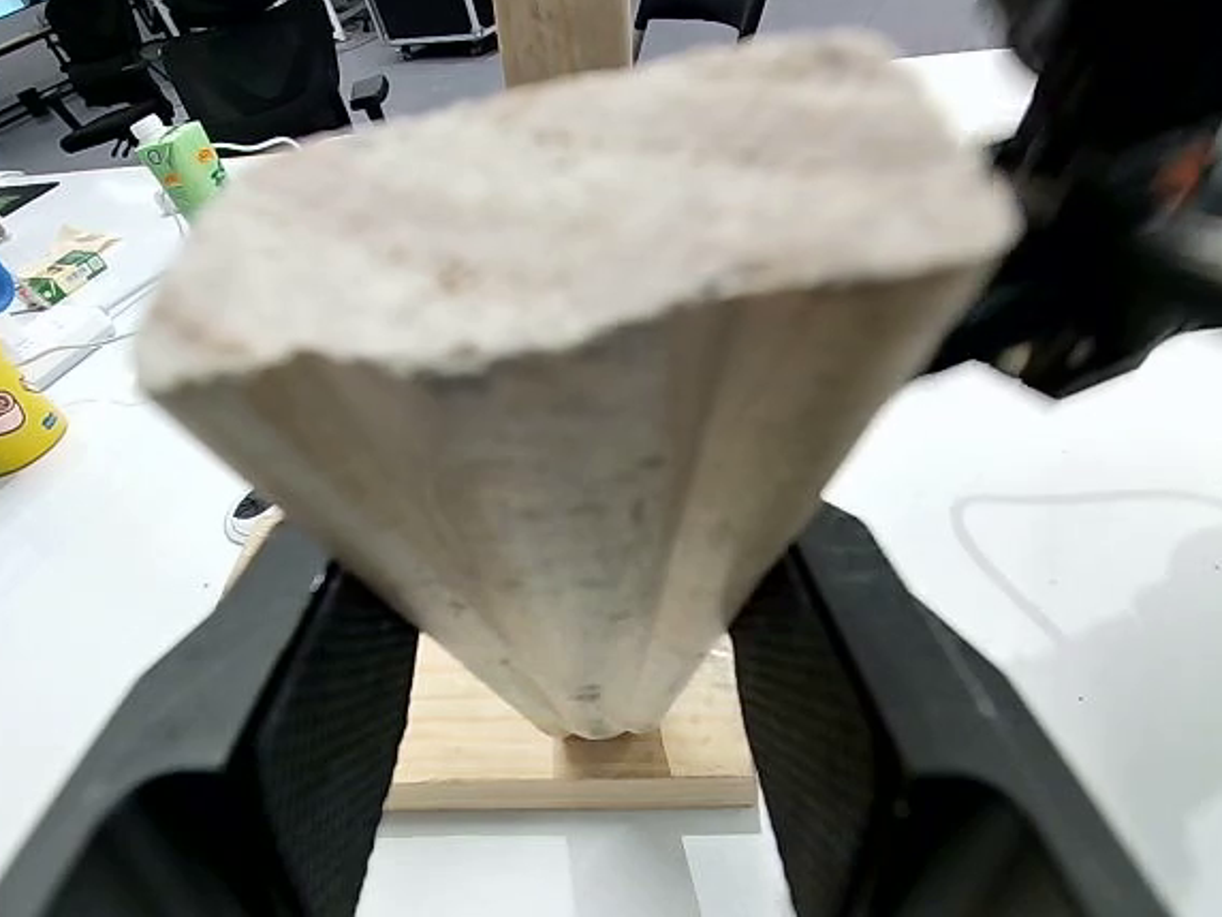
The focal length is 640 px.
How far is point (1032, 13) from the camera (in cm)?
12.3
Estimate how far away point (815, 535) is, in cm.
6.8
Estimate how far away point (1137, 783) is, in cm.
18.2
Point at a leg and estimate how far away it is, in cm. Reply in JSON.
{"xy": [571, 381], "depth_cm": 4.0}
